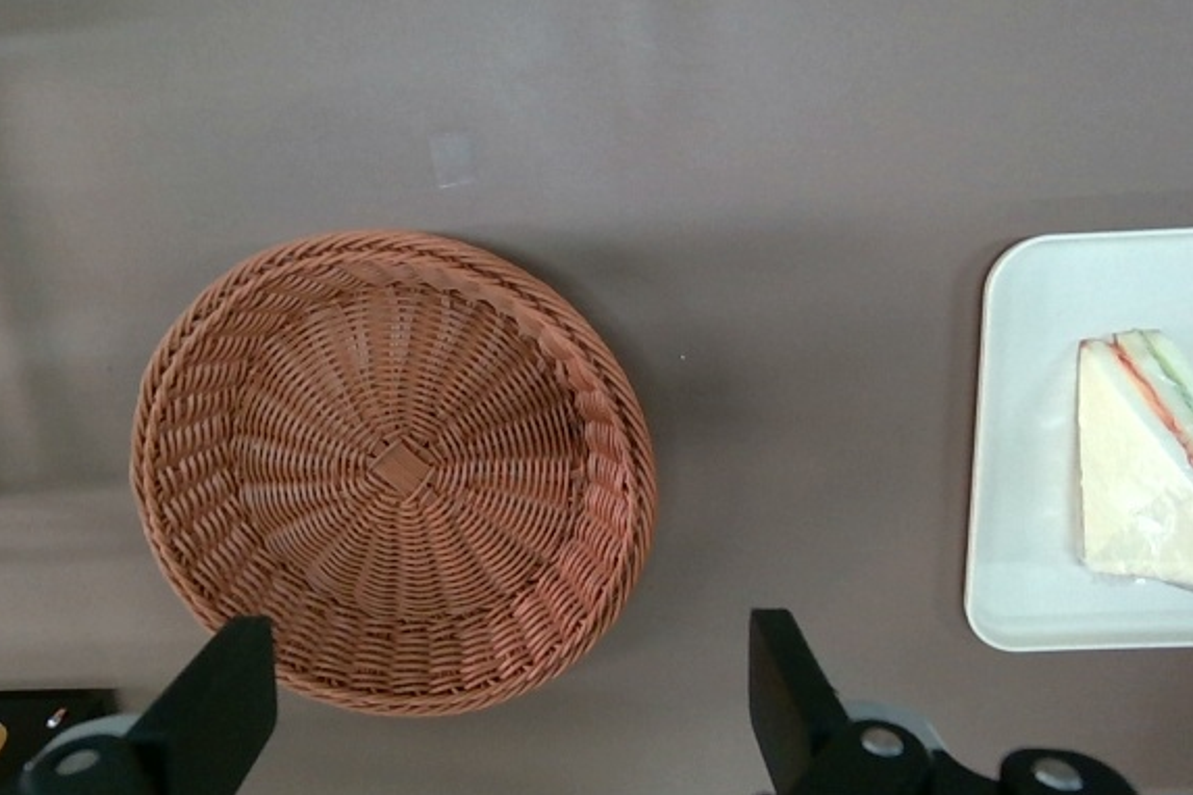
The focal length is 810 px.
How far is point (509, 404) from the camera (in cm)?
48.1
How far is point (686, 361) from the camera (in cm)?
48.7
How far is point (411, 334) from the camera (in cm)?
47.6
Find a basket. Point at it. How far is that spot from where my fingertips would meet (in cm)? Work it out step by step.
Where the fingertips would meet: at (506, 587), depth ≈ 16.3 cm
Basket: at (509, 694), depth ≈ 47.7 cm
Ahead = object depth - fingertip depth = 47.7 - 16.3 = 31.4 cm
Right of the fingertips ≈ -2.2 cm
Down from the fingertips ≈ 16.4 cm
Total distance = √(ahead² + right² + down²) = √(31.4² + (-2.2)² + 16.4²) = 35.5 cm
